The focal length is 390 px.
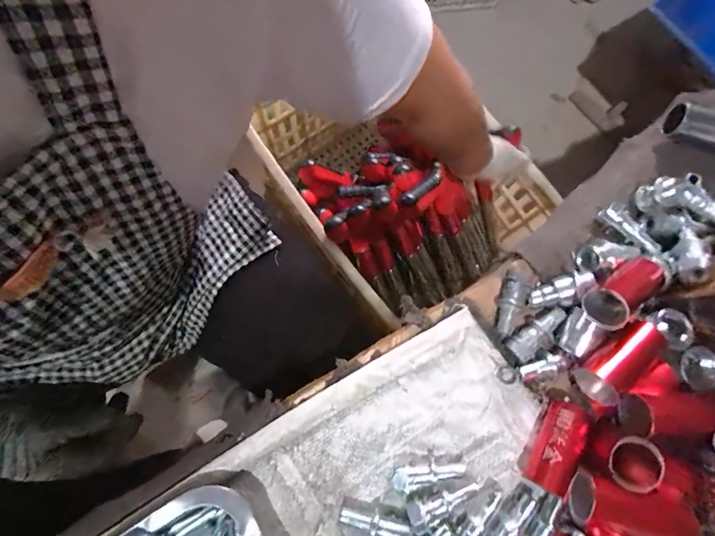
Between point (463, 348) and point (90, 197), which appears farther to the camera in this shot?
point (463, 348)

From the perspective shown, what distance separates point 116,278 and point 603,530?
36.8cm

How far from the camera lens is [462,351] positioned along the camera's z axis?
0.993ft

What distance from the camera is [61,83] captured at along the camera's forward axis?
160 millimetres

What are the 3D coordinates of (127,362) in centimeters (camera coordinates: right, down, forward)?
(-24.0, 9.8, 40.5)

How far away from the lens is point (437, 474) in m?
0.27

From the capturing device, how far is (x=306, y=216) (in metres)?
0.61

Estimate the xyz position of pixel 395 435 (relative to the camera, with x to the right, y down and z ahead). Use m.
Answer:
(0.028, 0.124, 0.288)

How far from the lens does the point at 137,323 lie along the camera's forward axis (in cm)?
37.9

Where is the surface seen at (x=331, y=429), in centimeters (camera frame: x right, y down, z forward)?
(-1.9, 12.0, 29.0)

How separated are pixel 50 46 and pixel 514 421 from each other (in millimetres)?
344

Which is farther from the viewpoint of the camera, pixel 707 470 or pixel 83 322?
pixel 83 322

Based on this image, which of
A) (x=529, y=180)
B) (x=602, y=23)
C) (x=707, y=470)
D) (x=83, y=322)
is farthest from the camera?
(x=602, y=23)

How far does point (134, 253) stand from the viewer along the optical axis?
10.56 inches

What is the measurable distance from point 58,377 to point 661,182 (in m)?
0.58

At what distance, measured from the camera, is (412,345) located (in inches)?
11.63

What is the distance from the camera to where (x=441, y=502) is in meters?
0.27

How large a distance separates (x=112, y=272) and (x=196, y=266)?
15.7 cm

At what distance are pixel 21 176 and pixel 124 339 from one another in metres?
0.25

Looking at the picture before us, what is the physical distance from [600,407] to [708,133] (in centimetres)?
24.6

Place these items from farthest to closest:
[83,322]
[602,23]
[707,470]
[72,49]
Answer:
1. [602,23]
2. [83,322]
3. [707,470]
4. [72,49]

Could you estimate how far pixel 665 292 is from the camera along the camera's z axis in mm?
282

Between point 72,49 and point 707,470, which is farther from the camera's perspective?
point 707,470
